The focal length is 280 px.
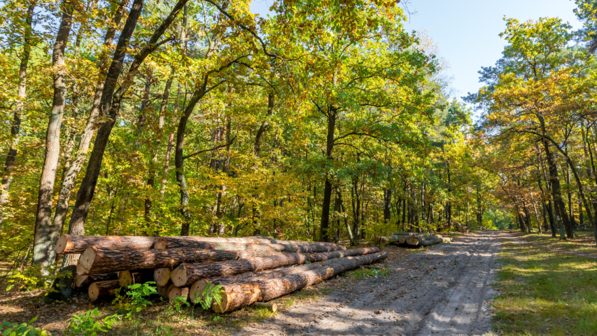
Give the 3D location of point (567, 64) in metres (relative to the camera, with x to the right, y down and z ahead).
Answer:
(22.47, -8.59, 20.76)

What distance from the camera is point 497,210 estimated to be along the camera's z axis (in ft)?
241

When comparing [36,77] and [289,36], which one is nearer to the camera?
[289,36]

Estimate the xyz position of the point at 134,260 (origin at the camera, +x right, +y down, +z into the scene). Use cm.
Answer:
(-312, 176, 581)

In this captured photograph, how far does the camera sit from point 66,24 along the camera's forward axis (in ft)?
29.0

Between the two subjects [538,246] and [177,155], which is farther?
[538,246]

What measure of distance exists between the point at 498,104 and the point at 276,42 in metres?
17.2

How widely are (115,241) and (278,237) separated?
529 inches

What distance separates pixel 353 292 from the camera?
764 centimetres

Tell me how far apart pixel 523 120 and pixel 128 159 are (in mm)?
22557

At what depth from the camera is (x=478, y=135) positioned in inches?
730

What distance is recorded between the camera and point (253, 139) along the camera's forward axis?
1902cm

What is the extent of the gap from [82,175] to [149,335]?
10379 mm

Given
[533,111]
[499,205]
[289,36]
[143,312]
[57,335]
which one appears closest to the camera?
[57,335]

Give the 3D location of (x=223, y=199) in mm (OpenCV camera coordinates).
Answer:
(-3112, 1305, 12319)

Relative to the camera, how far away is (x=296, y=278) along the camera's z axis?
287 inches

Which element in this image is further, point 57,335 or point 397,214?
point 397,214

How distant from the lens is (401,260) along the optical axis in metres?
13.1

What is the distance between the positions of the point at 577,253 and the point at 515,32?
15.3 m

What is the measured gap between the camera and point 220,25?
759 centimetres

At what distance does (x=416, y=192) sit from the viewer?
30.1 m

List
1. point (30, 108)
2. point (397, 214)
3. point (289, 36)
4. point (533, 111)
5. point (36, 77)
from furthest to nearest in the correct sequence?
point (397, 214) → point (533, 111) → point (36, 77) → point (30, 108) → point (289, 36)

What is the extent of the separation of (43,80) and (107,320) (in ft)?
37.6
